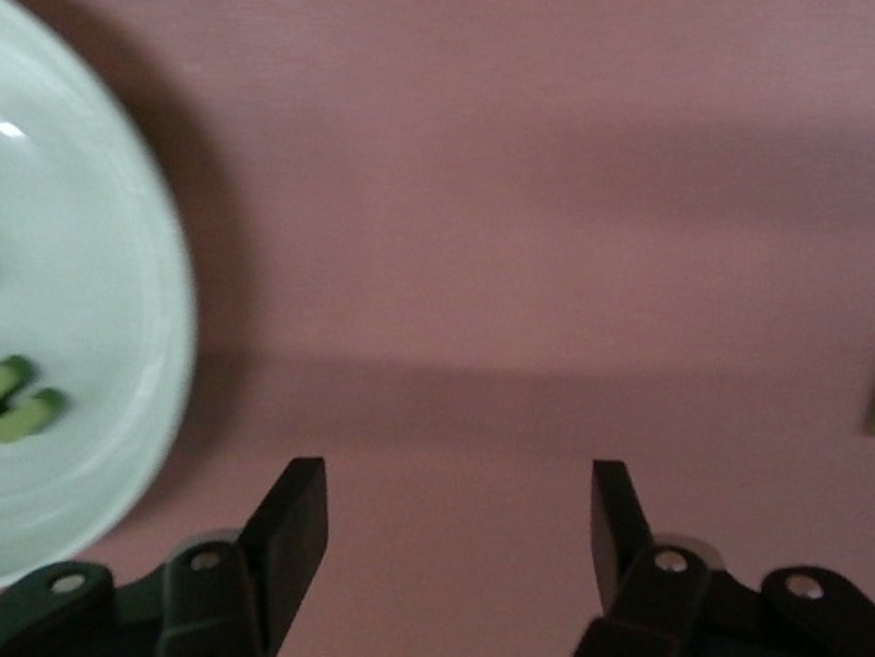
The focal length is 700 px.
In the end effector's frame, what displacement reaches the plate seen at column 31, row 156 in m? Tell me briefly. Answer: 0.132 metres to the left, 0.087 metres up and 0.054 metres forward.
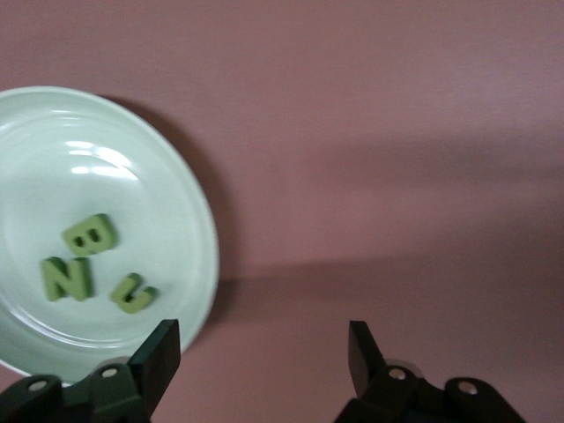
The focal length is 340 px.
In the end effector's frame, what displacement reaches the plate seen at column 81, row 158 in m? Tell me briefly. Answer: 0.126 metres to the left, 0.095 metres up and 0.071 metres forward.
